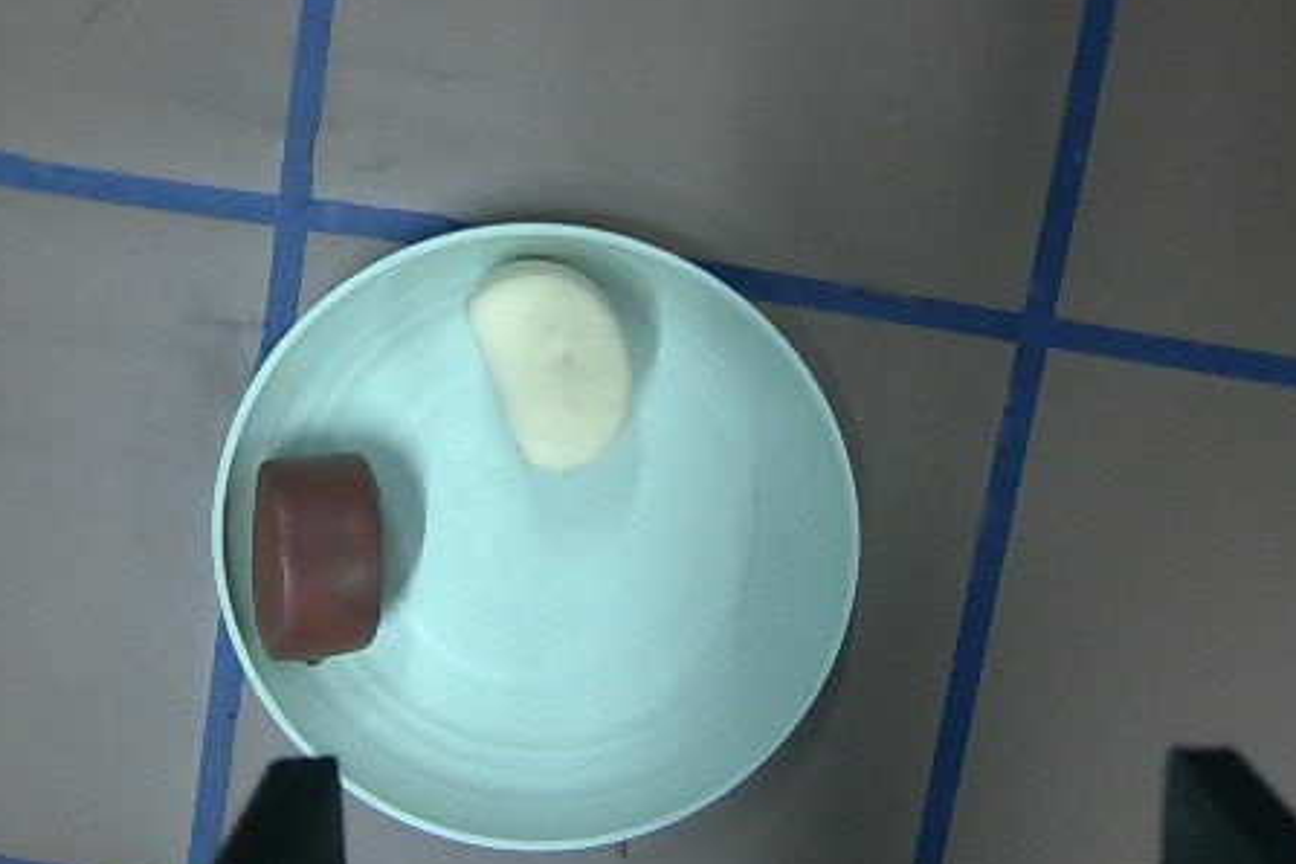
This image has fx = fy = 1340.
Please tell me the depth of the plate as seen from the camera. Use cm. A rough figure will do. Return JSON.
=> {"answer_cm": 44}
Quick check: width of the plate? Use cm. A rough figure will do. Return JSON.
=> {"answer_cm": 20}
